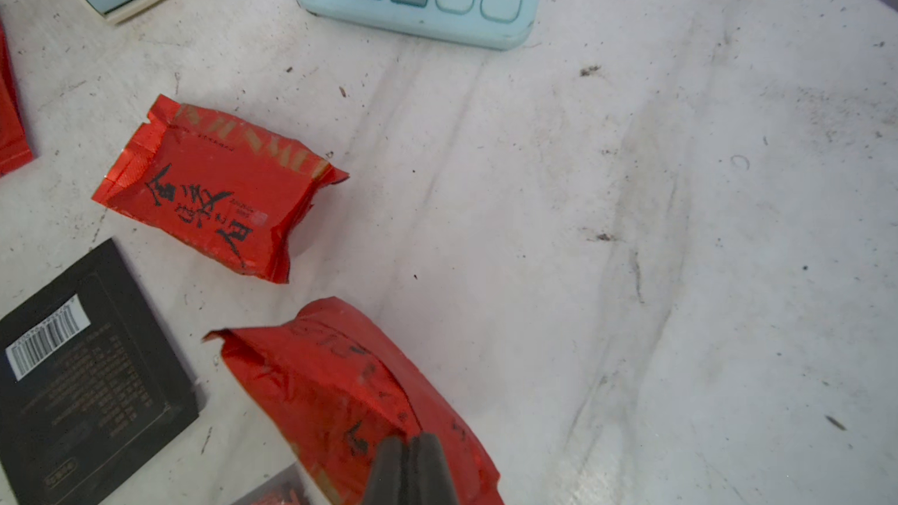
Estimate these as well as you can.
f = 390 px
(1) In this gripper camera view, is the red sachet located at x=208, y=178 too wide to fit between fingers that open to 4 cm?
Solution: yes
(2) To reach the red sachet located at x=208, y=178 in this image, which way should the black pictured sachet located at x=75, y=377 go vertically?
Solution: up
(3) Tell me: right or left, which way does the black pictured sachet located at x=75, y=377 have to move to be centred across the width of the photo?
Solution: right
